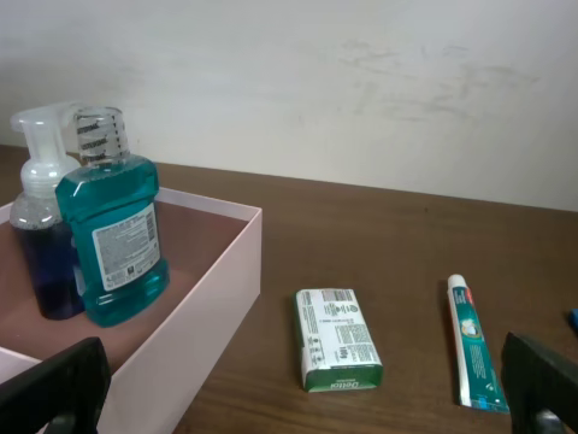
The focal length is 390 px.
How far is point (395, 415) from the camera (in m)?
0.274
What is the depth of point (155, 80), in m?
0.599
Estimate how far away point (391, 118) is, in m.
0.575
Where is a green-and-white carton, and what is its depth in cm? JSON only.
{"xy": [340, 357], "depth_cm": 28.1}
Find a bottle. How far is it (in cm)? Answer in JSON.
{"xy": [107, 192], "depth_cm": 27.9}
